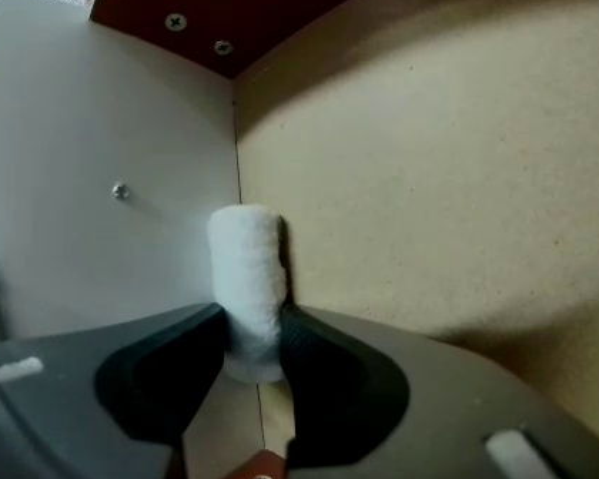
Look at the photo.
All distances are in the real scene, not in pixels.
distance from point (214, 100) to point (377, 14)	110 mm
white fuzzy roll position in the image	(244, 258)
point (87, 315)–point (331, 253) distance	115 mm
